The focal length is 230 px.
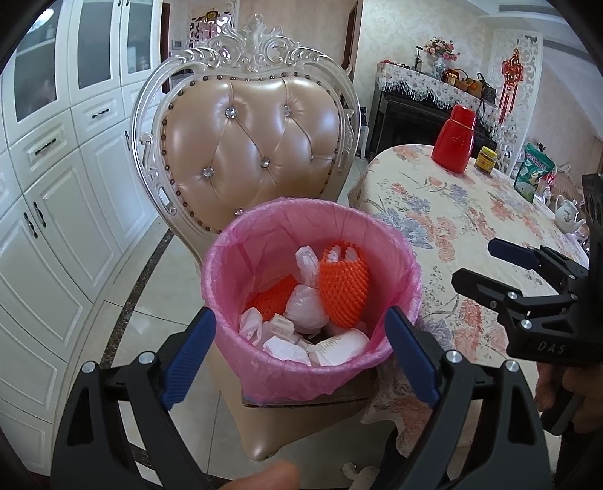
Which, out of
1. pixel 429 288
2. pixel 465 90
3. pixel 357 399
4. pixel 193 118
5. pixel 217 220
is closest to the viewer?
pixel 429 288

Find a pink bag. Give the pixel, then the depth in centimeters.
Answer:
(264, 234), 32.8 centimeters

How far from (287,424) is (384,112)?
8.085 feet

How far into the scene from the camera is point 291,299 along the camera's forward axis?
34.1cm

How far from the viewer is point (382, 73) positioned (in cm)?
175.5

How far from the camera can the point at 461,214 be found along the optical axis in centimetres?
44.0

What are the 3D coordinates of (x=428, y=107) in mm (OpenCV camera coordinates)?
(1386, -1519, 1885)

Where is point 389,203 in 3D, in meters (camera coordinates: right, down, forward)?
(0.174, -0.088, 0.427)

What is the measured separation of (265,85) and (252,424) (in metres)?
0.68

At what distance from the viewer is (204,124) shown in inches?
14.54

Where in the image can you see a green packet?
(535,172)

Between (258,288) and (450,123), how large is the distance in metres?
0.77

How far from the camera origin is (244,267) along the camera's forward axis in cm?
33.3

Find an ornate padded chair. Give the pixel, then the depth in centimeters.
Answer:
(253, 151), 44.0 centimeters

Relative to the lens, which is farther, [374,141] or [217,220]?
[374,141]

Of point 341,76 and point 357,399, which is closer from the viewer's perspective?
point 357,399

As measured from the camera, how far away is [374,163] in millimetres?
572

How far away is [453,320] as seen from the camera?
0.24 metres

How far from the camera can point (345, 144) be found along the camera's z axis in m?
0.56

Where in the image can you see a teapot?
(567, 215)

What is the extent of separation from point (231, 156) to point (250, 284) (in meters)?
0.26
